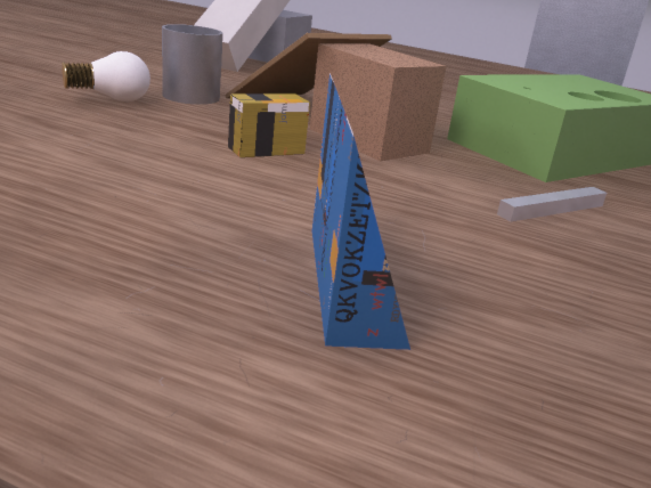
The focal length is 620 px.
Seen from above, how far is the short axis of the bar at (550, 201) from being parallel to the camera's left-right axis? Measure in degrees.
56
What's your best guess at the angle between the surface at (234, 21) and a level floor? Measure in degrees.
33
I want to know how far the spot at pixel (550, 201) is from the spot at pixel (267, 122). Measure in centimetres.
23.9
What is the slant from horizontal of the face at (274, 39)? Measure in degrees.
90
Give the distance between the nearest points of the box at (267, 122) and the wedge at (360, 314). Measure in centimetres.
14.4
